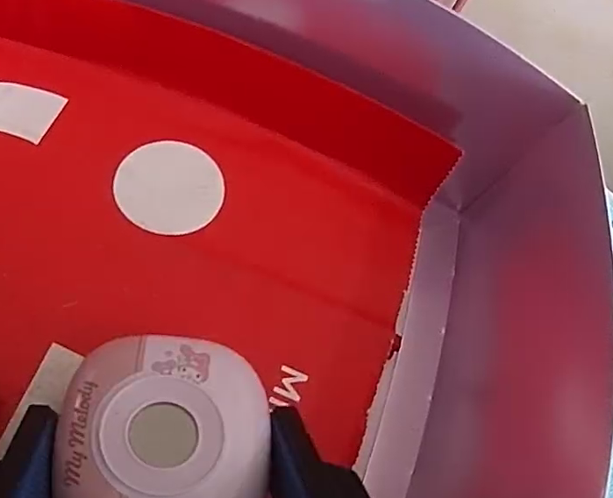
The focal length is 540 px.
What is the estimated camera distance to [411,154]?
6.31 inches

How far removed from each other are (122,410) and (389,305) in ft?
0.281

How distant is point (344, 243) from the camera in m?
0.159

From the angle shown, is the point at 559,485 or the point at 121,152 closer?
the point at 559,485

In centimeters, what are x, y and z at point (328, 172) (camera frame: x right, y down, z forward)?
(0.7, -2.4, 16.7)

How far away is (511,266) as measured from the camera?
5.65 inches

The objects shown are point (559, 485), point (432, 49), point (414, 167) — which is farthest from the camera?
point (414, 167)

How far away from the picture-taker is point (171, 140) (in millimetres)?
156

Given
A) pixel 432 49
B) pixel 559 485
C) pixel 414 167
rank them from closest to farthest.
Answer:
pixel 559 485
pixel 432 49
pixel 414 167

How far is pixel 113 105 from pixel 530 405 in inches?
5.59

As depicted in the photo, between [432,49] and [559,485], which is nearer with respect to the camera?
[559,485]

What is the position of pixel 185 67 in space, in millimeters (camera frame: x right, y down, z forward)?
(-35, -56, 154)

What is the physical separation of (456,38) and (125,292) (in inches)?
4.41

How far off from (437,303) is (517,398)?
0.174 feet

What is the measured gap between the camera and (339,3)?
13.6cm

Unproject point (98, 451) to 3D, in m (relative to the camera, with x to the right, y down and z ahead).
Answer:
(-0.038, 0.039, 0.091)

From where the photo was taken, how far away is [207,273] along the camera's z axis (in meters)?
0.142

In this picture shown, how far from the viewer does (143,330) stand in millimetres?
129

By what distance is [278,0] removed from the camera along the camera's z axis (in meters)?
0.139

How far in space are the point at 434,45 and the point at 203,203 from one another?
0.080 m

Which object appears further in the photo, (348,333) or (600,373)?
(348,333)

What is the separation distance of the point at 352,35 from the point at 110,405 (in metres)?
0.114

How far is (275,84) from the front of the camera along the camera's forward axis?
0.154 meters
